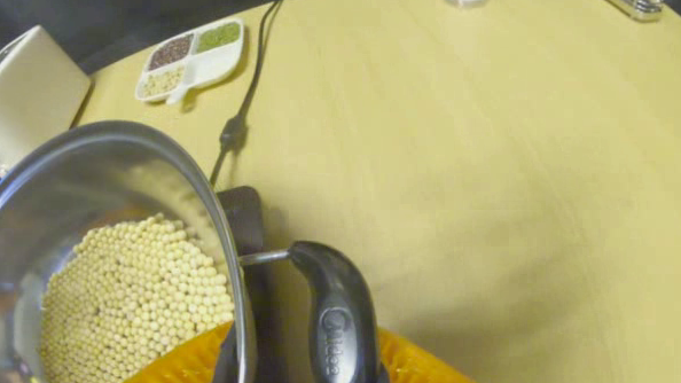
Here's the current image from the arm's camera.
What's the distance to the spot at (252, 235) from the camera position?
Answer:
Looks like 8.7 in.
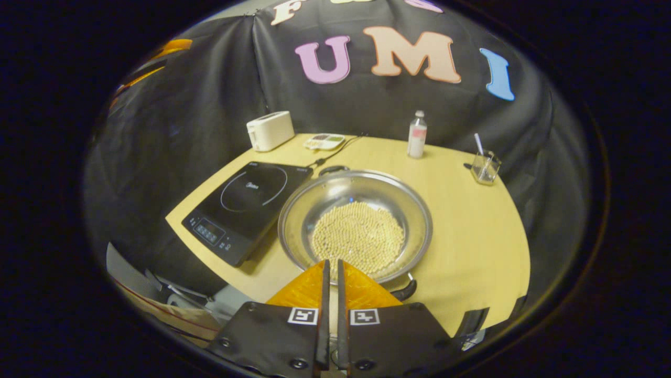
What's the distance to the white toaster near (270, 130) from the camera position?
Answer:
Looks like 25.9 in.
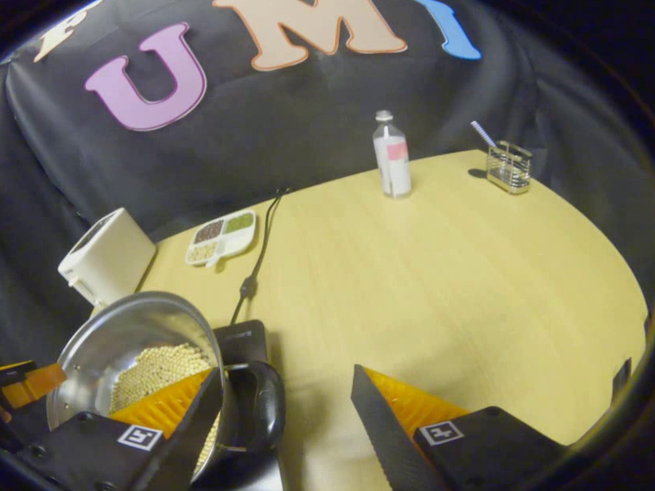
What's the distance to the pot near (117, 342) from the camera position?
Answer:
Looks like 8.7 in.
